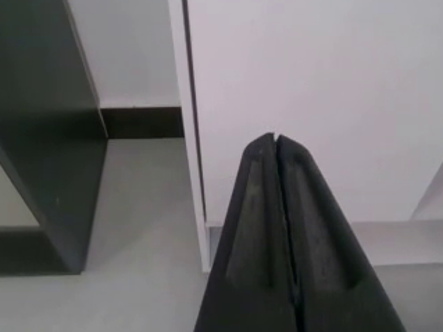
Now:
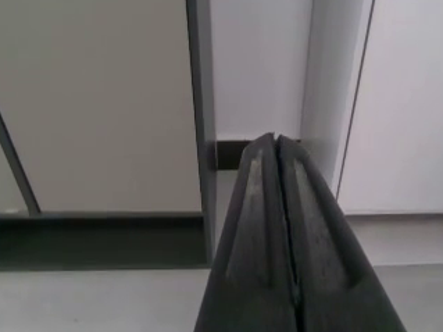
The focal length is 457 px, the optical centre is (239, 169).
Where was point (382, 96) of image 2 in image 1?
[229, 99]
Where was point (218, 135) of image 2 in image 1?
[101, 102]
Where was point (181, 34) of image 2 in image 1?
out of view
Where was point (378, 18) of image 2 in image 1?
out of view
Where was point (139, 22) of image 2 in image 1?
out of view
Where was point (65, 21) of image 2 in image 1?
out of view
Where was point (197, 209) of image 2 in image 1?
[32, 221]
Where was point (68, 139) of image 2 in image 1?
out of view
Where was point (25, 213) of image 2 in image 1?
out of view
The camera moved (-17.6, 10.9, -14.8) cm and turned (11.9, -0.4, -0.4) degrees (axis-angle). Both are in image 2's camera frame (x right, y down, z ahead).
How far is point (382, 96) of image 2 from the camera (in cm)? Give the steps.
In image 1: (229, 99)
Lens distortion: small
Corrected for the turn = (229, 99) rotated by (-11.9, 0.4, 0.4) degrees = (232, 194)
Parallax in x = 232 − 382 = -150 px
Pixels from centre = 232 − 239 = -7 px
Depth = (focal length × move right − pixels from centre × move ahead) / parallax = (457 × (-17.6) − (-7) × (-14.8)) / (-150) = (-8043.2 − 103.6) / (-150) = -8146.8 / (-150) = 54.3 cm
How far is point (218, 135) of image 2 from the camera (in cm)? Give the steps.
In image 1: (101, 102)
Lens distortion: small
Corrected for the turn = (101, 102) rotated by (-11.9, 0.4, 0.4) degrees = (106, 197)
Parallax in x = 106 − 218 = -112 px
Pixels from centre = 106 − 239 = -133 px
Depth = (focal length × move right − pixels from centre × move ahead) / parallax = (457 × (-17.6) − (-133) × (-14.8)) / (-112) = (-8043.2 − 1968.4) / (-112) = -10011.6 / (-112) = 89.4 cm
